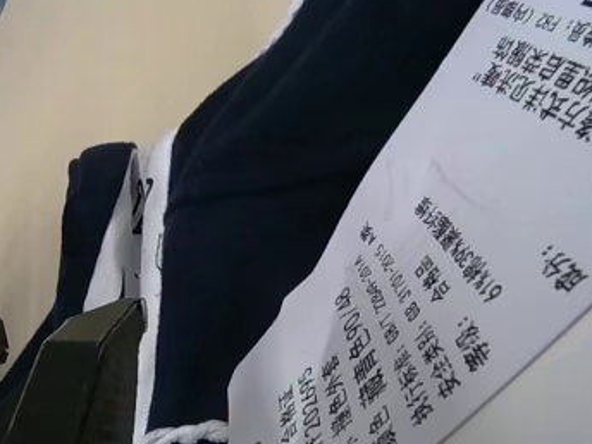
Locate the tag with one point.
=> 510,198
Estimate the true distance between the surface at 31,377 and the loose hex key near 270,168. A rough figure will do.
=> Can't see any loose hex key
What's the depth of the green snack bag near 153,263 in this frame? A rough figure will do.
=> Not found
